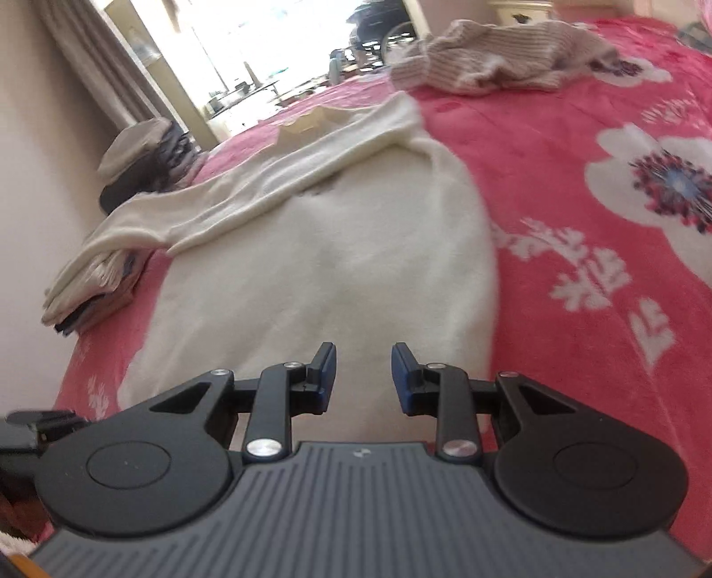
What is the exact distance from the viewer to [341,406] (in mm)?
197

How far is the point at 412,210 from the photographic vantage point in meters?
0.299

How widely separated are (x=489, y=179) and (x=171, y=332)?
15.31 inches

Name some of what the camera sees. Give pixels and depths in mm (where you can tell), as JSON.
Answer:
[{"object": "crumpled beige ribbed garment", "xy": [498, 62], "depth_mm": 442}, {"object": "pink floral blanket", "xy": [578, 147], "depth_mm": 289}, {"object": "bright window", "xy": [276, 40]}]

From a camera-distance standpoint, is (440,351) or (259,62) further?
(259,62)

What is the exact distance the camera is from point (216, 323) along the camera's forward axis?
0.310 metres

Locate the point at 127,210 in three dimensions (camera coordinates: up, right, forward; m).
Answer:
(0.142, -0.445, 0.497)

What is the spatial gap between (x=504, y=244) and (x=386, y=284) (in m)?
0.099

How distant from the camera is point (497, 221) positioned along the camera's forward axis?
26.4cm

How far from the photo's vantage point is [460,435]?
0.206 feet

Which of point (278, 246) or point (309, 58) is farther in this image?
point (309, 58)

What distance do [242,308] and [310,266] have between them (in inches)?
3.16

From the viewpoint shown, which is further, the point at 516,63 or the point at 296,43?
the point at 296,43

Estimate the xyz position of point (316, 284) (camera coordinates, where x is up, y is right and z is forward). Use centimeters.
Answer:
(0.1, -4.0, 27.9)

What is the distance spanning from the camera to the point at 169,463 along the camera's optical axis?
48mm

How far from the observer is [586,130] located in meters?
0.304

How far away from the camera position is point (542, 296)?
0.201 m

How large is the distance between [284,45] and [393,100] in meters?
3.064
